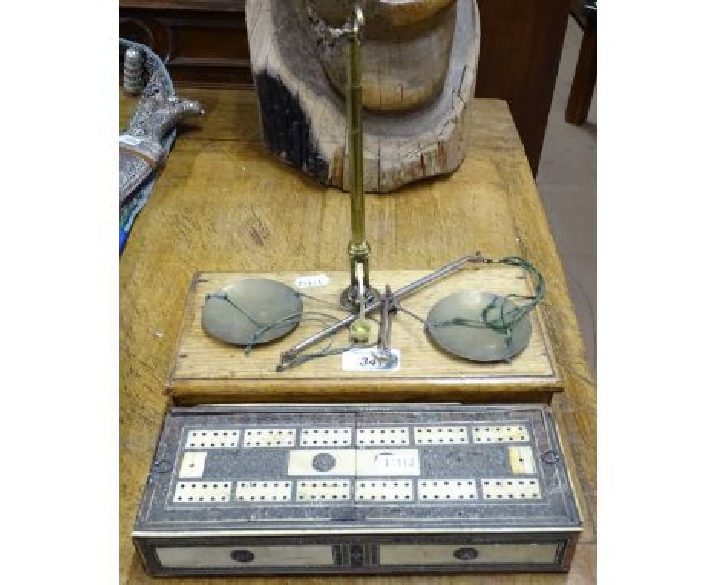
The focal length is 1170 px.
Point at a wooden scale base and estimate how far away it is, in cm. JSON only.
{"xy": [333, 372], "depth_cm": 91.7}
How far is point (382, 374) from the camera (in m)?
0.916
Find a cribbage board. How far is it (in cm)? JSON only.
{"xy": [357, 490], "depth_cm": 84.4}
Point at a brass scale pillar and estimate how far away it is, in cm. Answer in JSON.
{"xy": [356, 172], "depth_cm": 88.5}
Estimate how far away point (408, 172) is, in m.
1.196
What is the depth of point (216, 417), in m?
0.897
